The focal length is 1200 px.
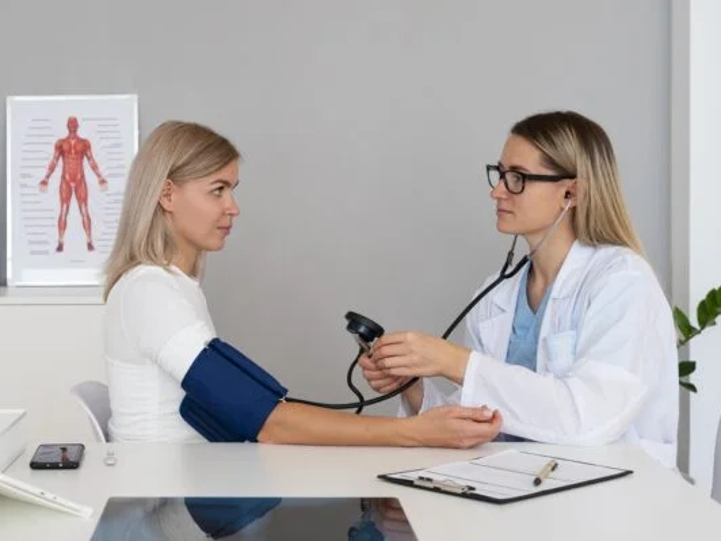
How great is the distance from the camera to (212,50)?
4393mm

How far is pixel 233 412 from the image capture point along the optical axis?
2347mm

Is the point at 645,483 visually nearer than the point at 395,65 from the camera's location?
Yes

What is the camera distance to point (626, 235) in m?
2.87

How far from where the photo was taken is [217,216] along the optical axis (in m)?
2.78

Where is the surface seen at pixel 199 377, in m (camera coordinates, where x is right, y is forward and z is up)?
(-0.31, 2.35, -0.21)

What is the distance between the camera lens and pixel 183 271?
9.00ft

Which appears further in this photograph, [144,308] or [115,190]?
[115,190]

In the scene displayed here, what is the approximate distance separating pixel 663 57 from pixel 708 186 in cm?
54

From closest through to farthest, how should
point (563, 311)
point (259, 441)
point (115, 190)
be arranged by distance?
point (259, 441) → point (563, 311) → point (115, 190)

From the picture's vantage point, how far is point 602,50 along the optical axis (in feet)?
14.5

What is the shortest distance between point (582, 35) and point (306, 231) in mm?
1243

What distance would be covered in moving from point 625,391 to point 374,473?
67 cm

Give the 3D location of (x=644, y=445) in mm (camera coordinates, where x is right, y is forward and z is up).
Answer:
(631, 2659, -388)

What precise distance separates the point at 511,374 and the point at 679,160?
207 cm

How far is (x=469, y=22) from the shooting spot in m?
4.41

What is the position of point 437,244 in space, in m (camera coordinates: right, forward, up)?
(0.28, 4.40, 0.09)

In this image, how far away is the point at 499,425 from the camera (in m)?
2.29

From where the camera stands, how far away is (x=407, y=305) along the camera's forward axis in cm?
442

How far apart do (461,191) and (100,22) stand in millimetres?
1453

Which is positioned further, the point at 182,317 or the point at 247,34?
the point at 247,34

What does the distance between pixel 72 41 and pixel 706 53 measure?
7.47ft

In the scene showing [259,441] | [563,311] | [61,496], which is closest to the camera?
[61,496]
